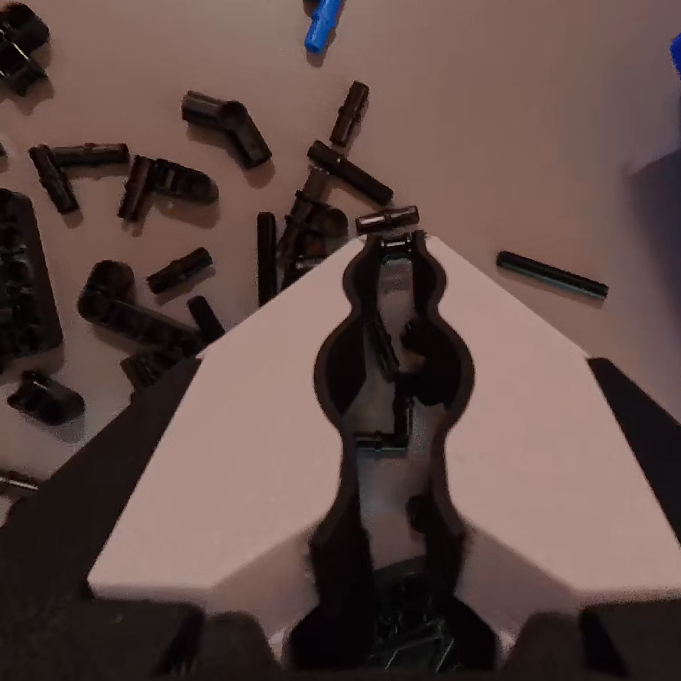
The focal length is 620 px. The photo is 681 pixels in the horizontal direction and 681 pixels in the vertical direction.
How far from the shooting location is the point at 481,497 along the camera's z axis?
0.07 meters

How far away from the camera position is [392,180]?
159mm

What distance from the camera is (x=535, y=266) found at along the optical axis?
158mm

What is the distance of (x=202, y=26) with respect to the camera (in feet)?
0.51

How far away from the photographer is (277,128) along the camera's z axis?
157mm

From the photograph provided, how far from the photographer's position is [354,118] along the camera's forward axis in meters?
0.15
